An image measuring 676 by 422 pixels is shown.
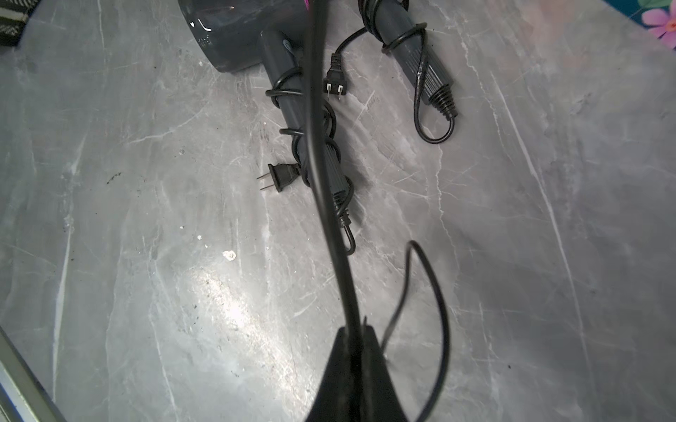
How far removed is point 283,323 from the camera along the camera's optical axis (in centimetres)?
22.8

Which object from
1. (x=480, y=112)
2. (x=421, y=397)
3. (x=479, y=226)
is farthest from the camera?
(x=480, y=112)

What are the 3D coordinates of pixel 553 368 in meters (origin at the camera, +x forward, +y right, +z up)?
(0.220, 0.189, -0.142)

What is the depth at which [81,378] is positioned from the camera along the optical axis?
22.0 cm

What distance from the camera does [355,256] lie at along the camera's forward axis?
239 mm

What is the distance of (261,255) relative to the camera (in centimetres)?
24.0

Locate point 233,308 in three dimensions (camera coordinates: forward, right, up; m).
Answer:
(0.231, -0.113, -0.094)

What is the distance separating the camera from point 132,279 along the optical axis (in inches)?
9.30

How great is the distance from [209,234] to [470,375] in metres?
0.284

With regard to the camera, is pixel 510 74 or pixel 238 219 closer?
pixel 238 219

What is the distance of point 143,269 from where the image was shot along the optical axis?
238mm

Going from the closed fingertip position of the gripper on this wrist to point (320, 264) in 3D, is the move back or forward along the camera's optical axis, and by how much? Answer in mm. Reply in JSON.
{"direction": "forward", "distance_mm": 143}

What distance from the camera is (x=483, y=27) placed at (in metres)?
0.290

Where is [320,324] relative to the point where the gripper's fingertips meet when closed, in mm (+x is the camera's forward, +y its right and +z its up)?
(133, -28, -56)

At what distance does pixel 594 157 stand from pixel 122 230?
50.8cm

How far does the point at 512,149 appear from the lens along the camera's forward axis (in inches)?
10.24

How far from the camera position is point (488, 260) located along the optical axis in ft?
0.781

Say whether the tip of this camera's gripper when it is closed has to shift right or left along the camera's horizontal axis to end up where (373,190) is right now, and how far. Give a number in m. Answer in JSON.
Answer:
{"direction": "right", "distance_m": 0.026}

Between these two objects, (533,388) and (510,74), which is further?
(510,74)

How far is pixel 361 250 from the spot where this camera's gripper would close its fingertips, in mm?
146

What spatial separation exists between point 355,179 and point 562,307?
0.765 feet

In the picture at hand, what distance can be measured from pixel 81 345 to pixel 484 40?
1.717ft

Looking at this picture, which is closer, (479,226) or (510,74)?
(479,226)

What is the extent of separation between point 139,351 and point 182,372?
0.046m

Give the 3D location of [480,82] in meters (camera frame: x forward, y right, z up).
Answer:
(0.276, 0.152, 0.133)

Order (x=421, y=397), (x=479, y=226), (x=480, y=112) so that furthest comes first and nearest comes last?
(x=480, y=112) > (x=479, y=226) > (x=421, y=397)

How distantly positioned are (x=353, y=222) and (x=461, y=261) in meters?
0.114
